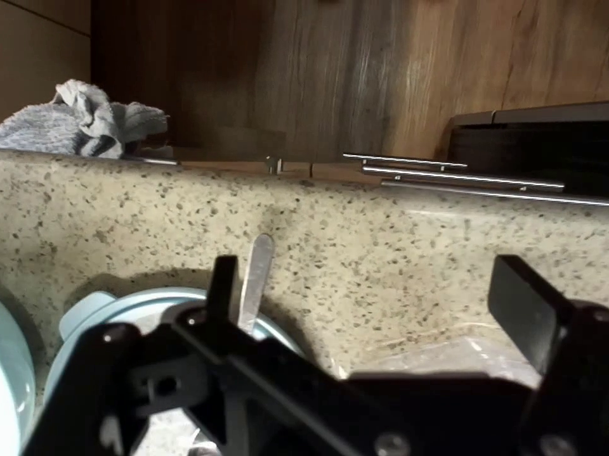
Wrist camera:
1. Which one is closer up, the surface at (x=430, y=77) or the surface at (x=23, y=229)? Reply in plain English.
Of the surface at (x=430, y=77) and the surface at (x=23, y=229), the camera is closer to the surface at (x=23, y=229).
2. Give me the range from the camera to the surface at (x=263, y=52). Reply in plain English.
The depth at the surface at (x=263, y=52) is 106.3 centimetres.
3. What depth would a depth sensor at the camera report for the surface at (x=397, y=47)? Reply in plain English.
The estimated depth of the surface at (x=397, y=47) from the camera is 105.9 centimetres.
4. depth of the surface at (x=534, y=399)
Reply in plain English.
The surface at (x=534, y=399) appears at a camera distance of 8.1 centimetres.
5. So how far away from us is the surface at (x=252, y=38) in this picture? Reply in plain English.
The surface at (x=252, y=38) sits 105.6 centimetres from the camera.
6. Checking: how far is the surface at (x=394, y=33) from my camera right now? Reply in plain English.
The surface at (x=394, y=33) is at a depth of 105.2 centimetres.
